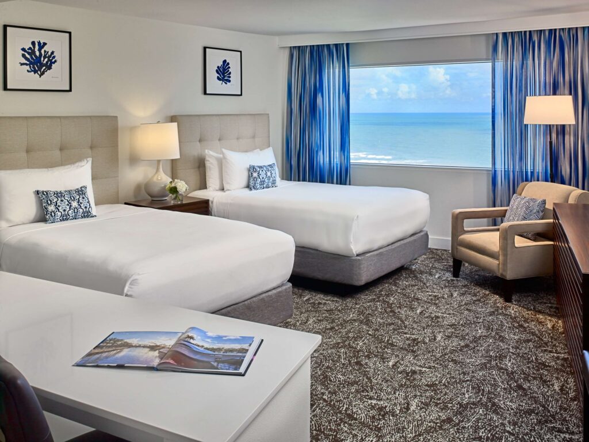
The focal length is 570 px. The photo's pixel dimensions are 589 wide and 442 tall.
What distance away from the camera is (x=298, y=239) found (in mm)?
4688

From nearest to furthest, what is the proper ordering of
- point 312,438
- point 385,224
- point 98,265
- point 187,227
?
point 312,438 < point 98,265 < point 187,227 < point 385,224

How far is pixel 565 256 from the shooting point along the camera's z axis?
340 centimetres

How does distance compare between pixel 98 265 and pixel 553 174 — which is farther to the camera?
pixel 553 174

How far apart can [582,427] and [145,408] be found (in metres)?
2.14

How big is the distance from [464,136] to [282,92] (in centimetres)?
261

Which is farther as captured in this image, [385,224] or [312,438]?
[385,224]

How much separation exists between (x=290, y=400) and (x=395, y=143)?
8.04m

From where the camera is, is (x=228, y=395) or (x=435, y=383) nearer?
(x=228, y=395)

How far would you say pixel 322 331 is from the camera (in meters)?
3.79

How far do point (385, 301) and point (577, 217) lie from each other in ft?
4.86

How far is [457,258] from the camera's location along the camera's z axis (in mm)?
5000

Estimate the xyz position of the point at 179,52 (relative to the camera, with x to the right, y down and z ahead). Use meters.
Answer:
(-1.12, -1.65, 5.63)

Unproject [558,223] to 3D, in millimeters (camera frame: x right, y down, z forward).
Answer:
(1767, 17, 3844)

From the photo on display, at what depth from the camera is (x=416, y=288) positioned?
4773 mm

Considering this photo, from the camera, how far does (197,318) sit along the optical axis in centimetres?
175

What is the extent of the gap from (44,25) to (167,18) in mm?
1171

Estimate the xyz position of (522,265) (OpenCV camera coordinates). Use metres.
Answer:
(1.72, 0.34, 4.33)

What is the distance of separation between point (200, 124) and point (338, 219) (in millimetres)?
2094

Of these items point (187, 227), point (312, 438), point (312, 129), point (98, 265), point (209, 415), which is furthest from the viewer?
point (312, 129)

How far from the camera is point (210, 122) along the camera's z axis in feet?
19.4

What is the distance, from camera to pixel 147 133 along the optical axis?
5.10m

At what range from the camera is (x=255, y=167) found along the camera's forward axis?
223 inches
